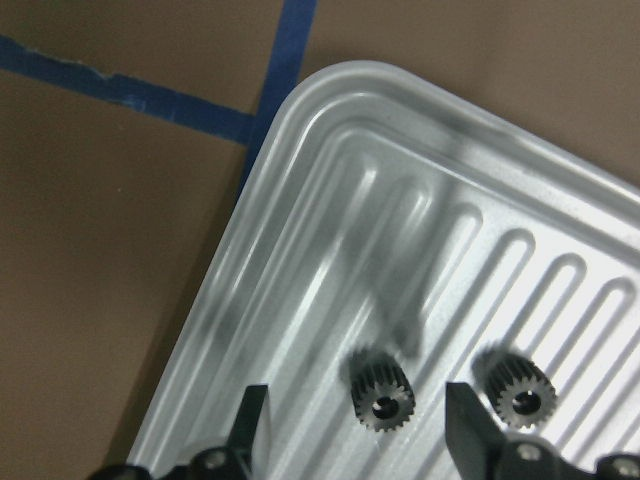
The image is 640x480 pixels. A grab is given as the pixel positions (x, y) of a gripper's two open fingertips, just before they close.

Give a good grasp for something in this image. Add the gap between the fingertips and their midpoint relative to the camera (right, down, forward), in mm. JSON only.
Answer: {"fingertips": [[462, 417], [570, 353]], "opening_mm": 44, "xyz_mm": [68, 52, 164]}

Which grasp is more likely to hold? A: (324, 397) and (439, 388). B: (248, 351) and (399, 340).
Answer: A

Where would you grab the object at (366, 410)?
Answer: [[323, 402], [441, 385]]

